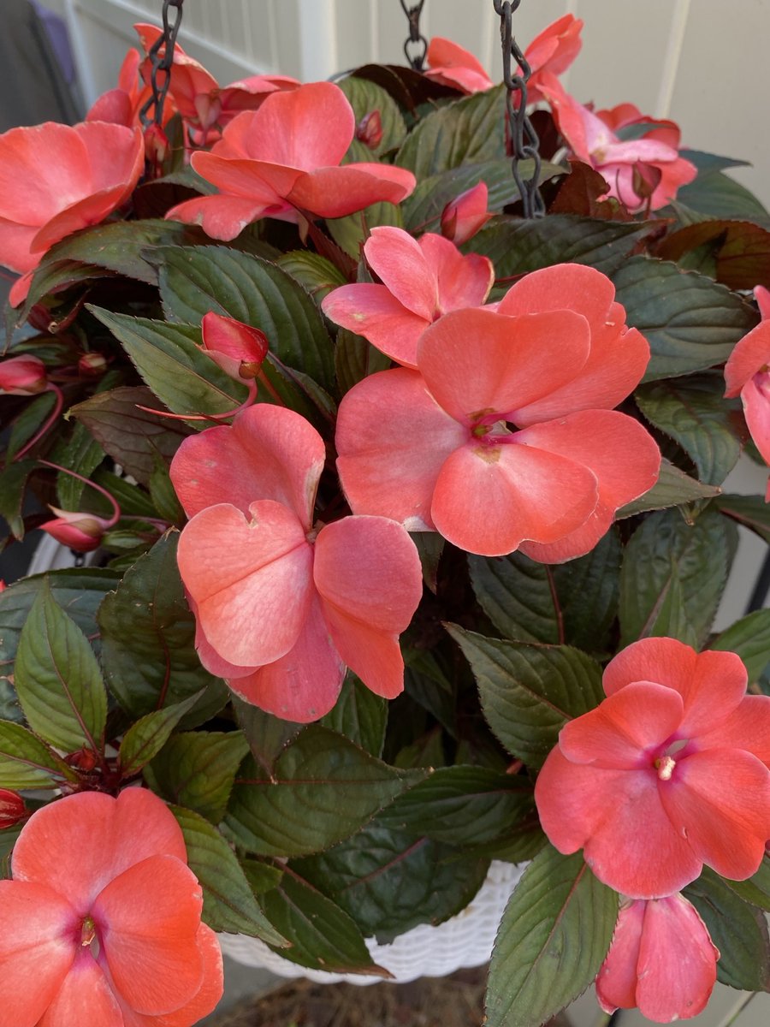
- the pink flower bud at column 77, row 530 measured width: 0.9 cm.
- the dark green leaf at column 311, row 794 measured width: 2.6 cm.
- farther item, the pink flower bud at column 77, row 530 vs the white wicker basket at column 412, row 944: The white wicker basket.
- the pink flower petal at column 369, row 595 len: 3.3 cm.
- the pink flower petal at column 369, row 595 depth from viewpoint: 19.3 cm.
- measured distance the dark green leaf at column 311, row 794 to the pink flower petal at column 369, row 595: 7.7 cm.
